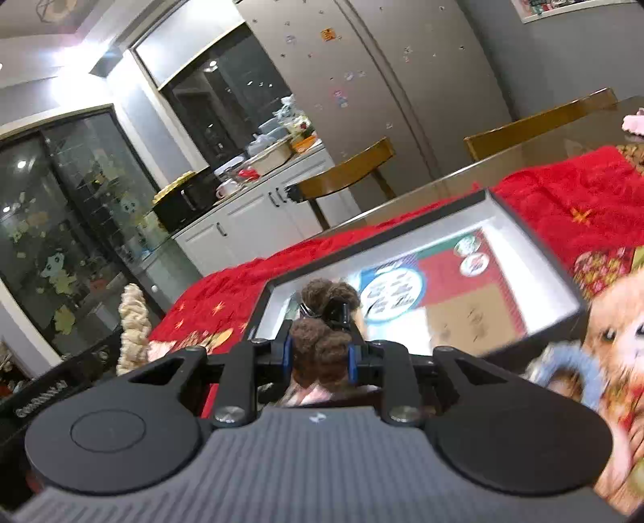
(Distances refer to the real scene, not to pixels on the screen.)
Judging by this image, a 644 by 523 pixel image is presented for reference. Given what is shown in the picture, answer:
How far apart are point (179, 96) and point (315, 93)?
5.045 feet

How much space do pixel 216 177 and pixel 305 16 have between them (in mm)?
1462

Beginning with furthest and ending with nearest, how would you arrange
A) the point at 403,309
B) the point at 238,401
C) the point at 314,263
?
the point at 314,263
the point at 403,309
the point at 238,401

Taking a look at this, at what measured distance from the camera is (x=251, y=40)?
1779mm

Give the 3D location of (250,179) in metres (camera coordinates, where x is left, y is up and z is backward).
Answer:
(0.483, 0.530, -2.025)

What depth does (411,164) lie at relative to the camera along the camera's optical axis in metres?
1.348

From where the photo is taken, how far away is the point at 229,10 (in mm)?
1610

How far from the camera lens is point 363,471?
4.1 centimetres

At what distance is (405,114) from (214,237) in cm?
153.3

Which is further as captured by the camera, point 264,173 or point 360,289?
point 264,173

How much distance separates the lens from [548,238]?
241 mm

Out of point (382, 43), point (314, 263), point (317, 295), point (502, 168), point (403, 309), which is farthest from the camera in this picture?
point (382, 43)

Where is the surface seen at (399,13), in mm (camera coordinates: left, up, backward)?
(-360, 1083, -988)

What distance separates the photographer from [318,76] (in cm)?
119.0

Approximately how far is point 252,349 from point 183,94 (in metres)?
2.636

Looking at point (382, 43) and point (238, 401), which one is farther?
point (382, 43)

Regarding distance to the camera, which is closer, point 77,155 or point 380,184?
point 380,184

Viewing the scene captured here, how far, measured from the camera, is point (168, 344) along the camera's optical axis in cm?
53.9

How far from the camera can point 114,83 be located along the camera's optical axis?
1.884 m

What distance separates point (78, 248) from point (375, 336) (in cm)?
199.1

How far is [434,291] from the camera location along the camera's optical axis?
28.4 centimetres

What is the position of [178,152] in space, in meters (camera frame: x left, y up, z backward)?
(1.174, 0.853, -2.214)

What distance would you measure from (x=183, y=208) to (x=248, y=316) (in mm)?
1833
